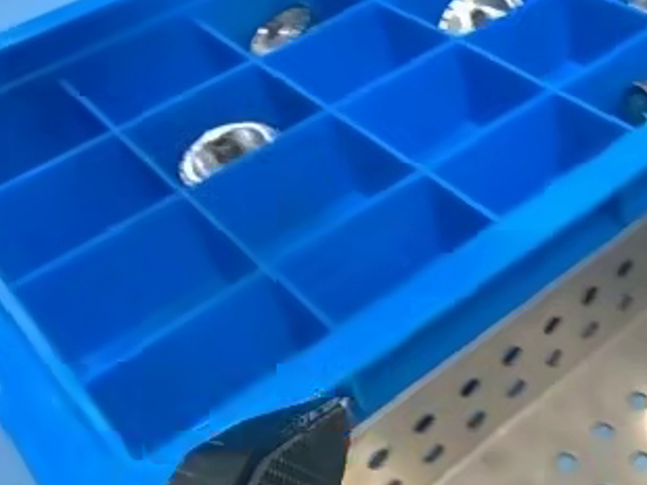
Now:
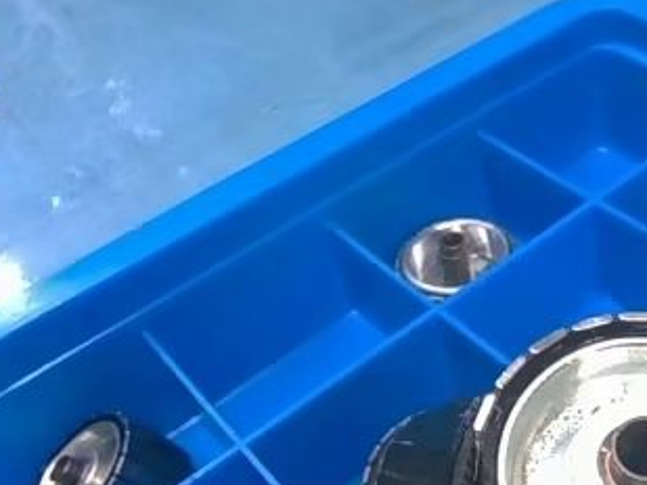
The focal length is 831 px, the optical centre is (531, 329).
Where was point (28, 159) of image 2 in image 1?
out of view
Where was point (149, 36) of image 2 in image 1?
out of view
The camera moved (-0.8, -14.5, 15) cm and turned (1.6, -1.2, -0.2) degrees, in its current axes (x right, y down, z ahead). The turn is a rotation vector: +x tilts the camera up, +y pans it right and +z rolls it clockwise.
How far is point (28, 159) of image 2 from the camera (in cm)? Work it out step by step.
Match in image 1: out of view, so can't triangulate
Depth by eye ~ 34.0 cm
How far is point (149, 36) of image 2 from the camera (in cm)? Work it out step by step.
Match in image 1: out of view, so can't triangulate
Depth by eye ~ 40.2 cm
